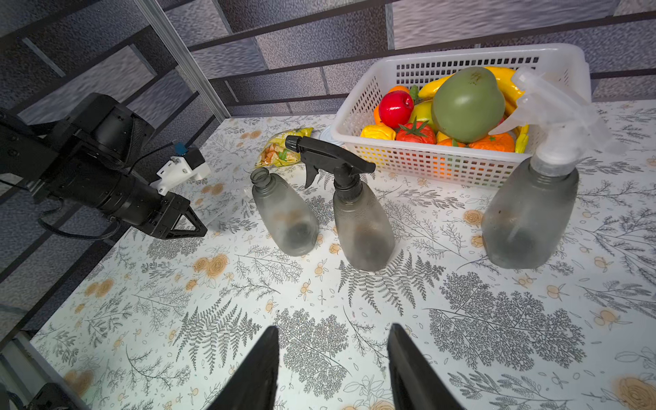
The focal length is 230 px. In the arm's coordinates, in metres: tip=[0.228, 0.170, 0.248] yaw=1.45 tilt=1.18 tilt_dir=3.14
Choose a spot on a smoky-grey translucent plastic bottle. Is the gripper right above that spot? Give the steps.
Smoky-grey translucent plastic bottle: at (531, 205)
Going straight down, the gripper lands at: (388, 388)
Error right in the image ≈ 0.173 m
Error up in the image ≈ 0.130 m
Image right, in the arm's axes = (cos(yaw), sin(yaw)) = (cos(1.45), sin(1.45)) = (0.121, 0.993)
Image up, in the arm's axes = (-sin(yaw), cos(yaw)) = (-0.993, 0.121)
Move = error right × image right + error up × image up = 0.173 × (0.121, 0.993) + 0.130 × (-0.993, 0.121) = (-0.108, 0.188) m
New position = tip + move = (0.228, 0.170) + (-0.108, 0.188) = (0.120, 0.358) m
Distance to move = √((-0.108)² + 0.188²) = 0.217 m
Lined up (within 0.02 m)? 0.217 ≥ 0.02, so no
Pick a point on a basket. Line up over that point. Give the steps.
Basket: at (454, 164)
Going straight down, the gripper lands at: (388, 388)
Error right in the image ≈ 0.142 m
Error up in the image ≈ 0.248 m
Image right, in the arm's axes = (cos(yaw), sin(yaw)) = (cos(1.45), sin(1.45)) = (0.121, 0.993)
Image up, in the arm's axes = (-sin(yaw), cos(yaw)) = (-0.993, 0.121)
Move = error right × image right + error up × image up = 0.142 × (0.121, 0.993) + 0.248 × (-0.993, 0.121) = (-0.229, 0.171) m
New position = tip + move = (0.228, 0.170) + (-0.229, 0.171) = (-0.001, 0.341) m
Distance to move = √((-0.229)² + 0.171²) = 0.286 m
Lined up before the move (within 0.02 m)? 0.286 ≥ 0.02, so no
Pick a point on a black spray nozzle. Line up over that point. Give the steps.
Black spray nozzle: at (322, 155)
Going straight down, the gripper lands at: (388, 388)
Error right in the image ≈ -0.021 m
Error up in the image ≈ 0.161 m
Image right, in the arm's axes = (cos(yaw), sin(yaw)) = (cos(1.45), sin(1.45)) = (0.121, 0.993)
Image up, in the arm's axes = (-sin(yaw), cos(yaw)) = (-0.993, 0.121)
Move = error right × image right + error up × image up = -0.021 × (0.121, 0.993) + 0.161 × (-0.993, 0.121) = (-0.162, -0.001) m
New position = tip + move = (0.228, 0.170) + (-0.162, -0.001) = (0.066, 0.169) m
Distance to move = √((-0.162)² + (-0.001)²) = 0.162 m
Lined up before the move (within 0.02 m)? 0.162 ≥ 0.02, so no
